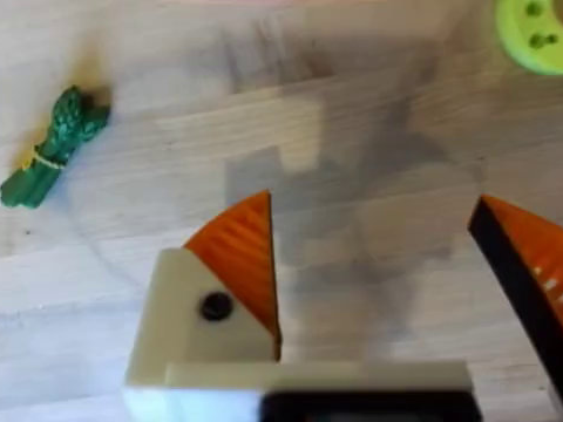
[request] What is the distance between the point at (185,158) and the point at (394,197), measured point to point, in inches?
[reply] Close to 6.1 inches.
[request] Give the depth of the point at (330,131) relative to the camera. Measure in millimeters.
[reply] Estimated at 309 millimeters.
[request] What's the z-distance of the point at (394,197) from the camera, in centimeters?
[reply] 31.5 centimeters or so.
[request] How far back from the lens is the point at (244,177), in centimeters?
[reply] Roughly 31.3 centimeters.
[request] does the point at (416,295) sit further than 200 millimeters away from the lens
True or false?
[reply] True
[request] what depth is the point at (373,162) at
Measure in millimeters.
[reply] 312 millimeters from the camera.
